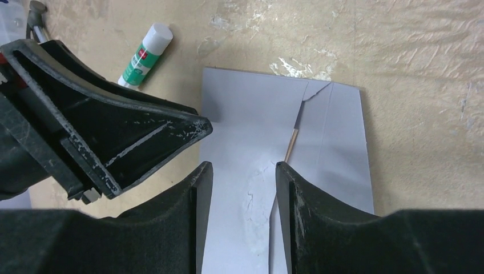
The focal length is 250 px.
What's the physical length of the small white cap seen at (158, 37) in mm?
27 mm
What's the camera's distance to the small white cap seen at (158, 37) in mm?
218 mm
